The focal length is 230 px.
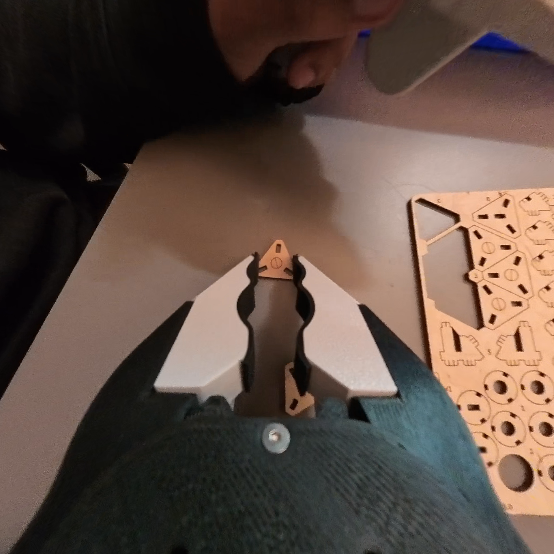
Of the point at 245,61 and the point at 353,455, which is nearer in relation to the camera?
the point at 353,455

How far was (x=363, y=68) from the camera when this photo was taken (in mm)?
180

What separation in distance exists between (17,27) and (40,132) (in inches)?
2.41

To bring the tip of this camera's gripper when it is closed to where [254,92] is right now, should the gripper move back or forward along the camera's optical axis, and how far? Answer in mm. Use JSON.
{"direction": "forward", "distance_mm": 35}

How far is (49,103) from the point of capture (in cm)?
17.1

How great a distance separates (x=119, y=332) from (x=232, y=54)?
17.7 centimetres

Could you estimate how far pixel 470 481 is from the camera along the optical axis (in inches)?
1.85

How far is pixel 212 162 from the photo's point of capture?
175 mm

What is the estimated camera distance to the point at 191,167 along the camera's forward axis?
176 millimetres

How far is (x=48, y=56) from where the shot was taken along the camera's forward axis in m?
0.155

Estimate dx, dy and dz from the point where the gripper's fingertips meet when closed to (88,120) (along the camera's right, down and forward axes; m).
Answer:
(-0.139, -0.101, 0.018)

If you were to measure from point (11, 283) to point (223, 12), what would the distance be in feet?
0.697

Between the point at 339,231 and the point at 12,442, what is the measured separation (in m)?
0.252

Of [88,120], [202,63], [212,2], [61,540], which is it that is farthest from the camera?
[88,120]

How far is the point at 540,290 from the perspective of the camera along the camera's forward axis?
0.139m

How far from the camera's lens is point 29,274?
17.1 centimetres

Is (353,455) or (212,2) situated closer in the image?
(353,455)

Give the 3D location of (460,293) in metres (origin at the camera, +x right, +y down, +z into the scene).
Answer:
(0.114, 0.010, 0.144)

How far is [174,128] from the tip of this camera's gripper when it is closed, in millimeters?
137

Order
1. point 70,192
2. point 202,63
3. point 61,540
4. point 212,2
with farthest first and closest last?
point 70,192 > point 202,63 > point 212,2 > point 61,540

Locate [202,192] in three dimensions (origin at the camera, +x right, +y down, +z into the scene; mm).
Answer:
(-55, -62, 171)

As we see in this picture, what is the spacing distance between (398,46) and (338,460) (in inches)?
5.33

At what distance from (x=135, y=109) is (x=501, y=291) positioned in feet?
0.887

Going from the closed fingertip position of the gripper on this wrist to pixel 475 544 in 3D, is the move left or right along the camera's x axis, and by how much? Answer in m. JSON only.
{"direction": "right", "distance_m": 0.032}

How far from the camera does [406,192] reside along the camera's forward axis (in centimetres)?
15.9

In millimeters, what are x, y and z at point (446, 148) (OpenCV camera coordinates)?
(119, -90, 162)

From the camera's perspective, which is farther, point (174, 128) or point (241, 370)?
point (174, 128)
